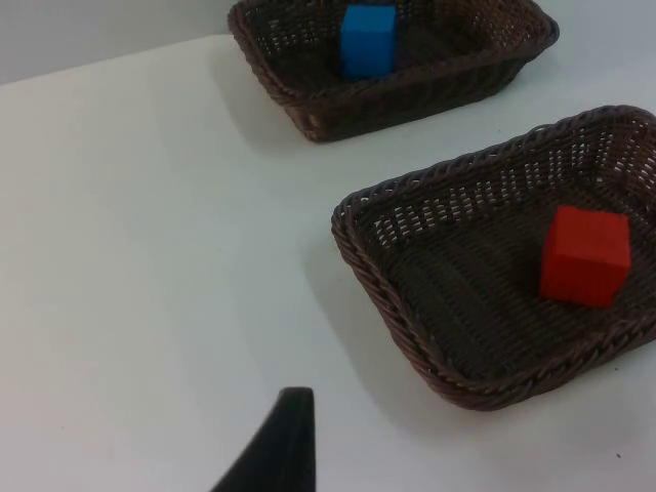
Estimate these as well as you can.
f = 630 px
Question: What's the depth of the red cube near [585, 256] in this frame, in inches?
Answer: 16.9 inches.

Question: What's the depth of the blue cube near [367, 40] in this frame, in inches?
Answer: 23.9 inches.

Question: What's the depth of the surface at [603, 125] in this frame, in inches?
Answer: 20.5 inches.

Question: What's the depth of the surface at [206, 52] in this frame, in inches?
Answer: 28.0 inches.

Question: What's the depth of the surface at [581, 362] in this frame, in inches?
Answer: 14.9 inches.

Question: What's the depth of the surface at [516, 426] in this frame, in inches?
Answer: 16.4 inches.

